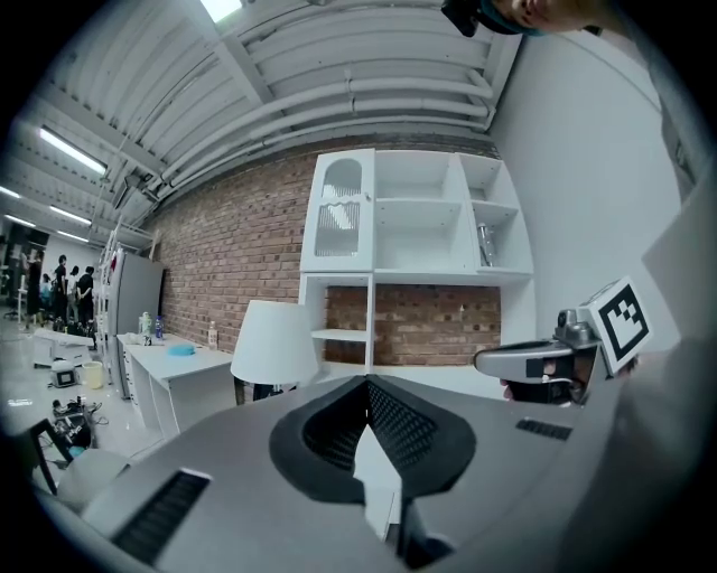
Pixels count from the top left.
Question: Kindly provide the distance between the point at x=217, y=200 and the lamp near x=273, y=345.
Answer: 181.2 cm.

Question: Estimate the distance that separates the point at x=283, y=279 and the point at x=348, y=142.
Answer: 117.7 cm.

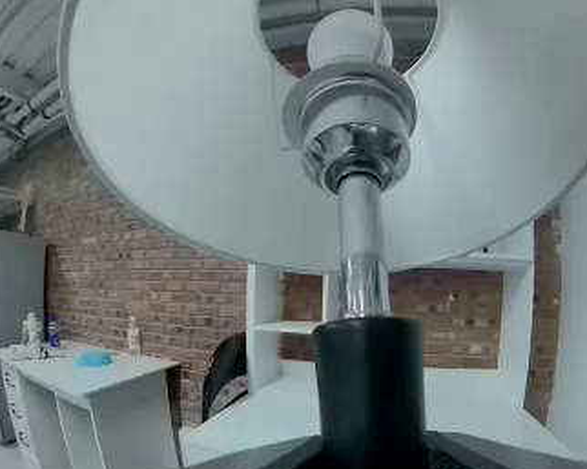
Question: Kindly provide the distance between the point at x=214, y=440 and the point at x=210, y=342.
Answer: 77.0 cm.

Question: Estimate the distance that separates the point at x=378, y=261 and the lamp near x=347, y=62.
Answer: 8.8 cm.

